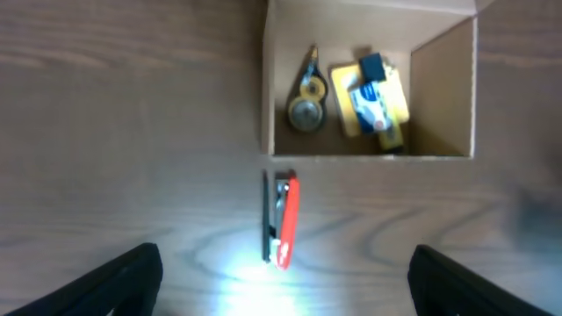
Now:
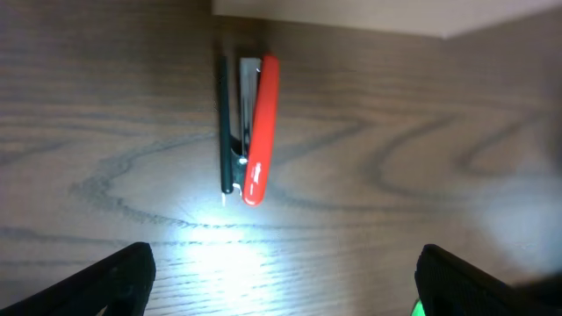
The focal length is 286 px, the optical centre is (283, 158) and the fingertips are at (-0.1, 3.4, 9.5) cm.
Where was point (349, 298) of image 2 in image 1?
out of view
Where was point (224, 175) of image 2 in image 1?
[264, 250]
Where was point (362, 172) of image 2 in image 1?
[356, 247]
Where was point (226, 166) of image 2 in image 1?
[266, 244]
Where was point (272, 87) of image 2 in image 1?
[295, 197]
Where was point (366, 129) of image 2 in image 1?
[359, 218]
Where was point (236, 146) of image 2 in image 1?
[273, 233]
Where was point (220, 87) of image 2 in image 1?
[265, 196]
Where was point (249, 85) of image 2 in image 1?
[282, 196]
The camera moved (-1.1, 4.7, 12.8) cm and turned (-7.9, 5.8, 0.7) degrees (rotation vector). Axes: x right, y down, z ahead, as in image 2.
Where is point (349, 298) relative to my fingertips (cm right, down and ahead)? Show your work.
In image 1: out of view, so can't triangulate
Estimated depth: about 26.0 cm
Right of the camera: about 6.0 cm
Down from the camera: about 12.9 cm
Offset = (right, down, depth) - fingertips = (6.0, 12.9, 26.0) - (-0.1, 3.4, 9.5) = (6.1, 9.5, 16.5) cm
Is that point where the fingertips would close? no
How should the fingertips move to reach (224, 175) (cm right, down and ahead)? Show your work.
In image 1: (264, 250)
Lens distortion: small
Corrected for the turn = (264, 250) rotated by (7.9, -5.8, -0.7) degrees = (237, 209)
Parallax in y = 209 - 175 = 34 px
Pixels from centre = 209 - 158 = 51 px
Depth = (focal length * move down - pixels from centre * move ahead) / parallax = (286 * 4.7 - 51 * 12.8) / 34 = (1344.2 - 652.8) / 34 = 691.4 / 34 = 20.3 cm
Right of the camera = (x - centre x) * depth / focal length = (224 - 283) * 20.3 / 286 = -4.2 cm
Down from the camera = (y - centre y) * depth / focal length = (175 - 158) * 20.3 / 286 = 1.2 cm
Offset = (right, down, depth) - fingertips = (-4.2, 1.2, 20.3) - (-0.1, 3.4, 9.5) = (-4.1, -2.2, 10.8) cm
Is that point where the fingertips would close? no
